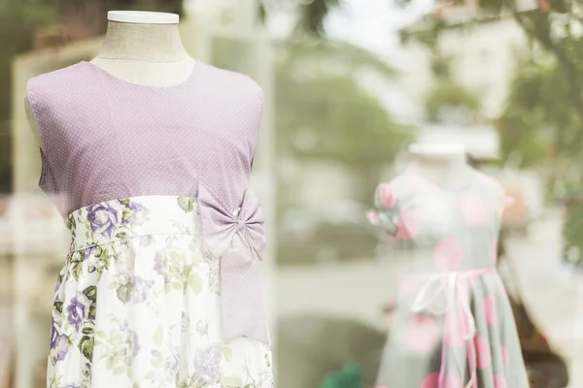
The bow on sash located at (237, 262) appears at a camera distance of 1.28 meters.
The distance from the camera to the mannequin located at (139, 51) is 1.28 meters.
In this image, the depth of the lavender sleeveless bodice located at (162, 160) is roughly 1.25 meters.
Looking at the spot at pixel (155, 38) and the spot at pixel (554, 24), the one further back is the spot at pixel (554, 24).
